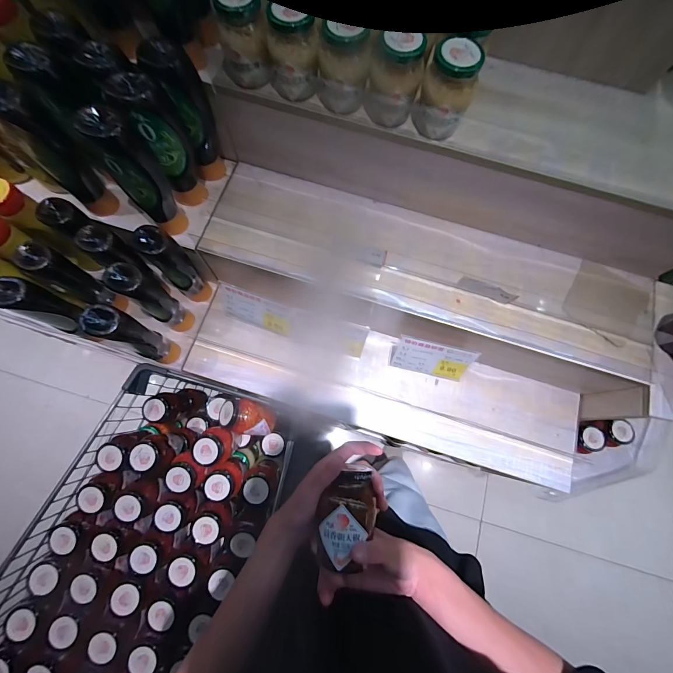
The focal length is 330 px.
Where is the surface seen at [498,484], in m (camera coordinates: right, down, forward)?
(0.695, 0.635, 1.405)

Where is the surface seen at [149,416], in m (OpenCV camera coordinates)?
(-0.422, 0.180, 0.740)

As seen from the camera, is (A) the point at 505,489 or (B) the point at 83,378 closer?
(A) the point at 505,489

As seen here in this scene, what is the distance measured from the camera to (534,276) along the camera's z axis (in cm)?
59.0

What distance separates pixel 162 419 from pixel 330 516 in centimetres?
53.8

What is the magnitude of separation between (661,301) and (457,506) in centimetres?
111.4

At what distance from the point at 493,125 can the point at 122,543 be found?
959 millimetres

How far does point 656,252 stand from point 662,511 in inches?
60.24

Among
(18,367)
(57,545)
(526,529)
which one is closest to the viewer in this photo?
(57,545)

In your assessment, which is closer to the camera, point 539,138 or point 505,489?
point 539,138

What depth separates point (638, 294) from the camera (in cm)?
58.8

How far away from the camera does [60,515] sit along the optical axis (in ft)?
2.072

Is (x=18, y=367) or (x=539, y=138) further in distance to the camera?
(x=18, y=367)

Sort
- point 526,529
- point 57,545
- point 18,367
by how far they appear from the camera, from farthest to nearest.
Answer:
point 18,367 → point 526,529 → point 57,545

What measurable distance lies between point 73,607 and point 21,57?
87.1 centimetres

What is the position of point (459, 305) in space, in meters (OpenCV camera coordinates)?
(0.214, -0.053, 0.572)

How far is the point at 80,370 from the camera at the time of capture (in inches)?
64.37

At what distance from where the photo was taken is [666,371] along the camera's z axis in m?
0.553

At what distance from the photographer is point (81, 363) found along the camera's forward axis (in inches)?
64.36

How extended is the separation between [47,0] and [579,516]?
83.39 inches

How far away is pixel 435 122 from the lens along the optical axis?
0.450 m

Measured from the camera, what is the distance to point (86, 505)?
62.5 centimetres

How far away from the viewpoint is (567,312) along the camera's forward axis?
57.5 centimetres
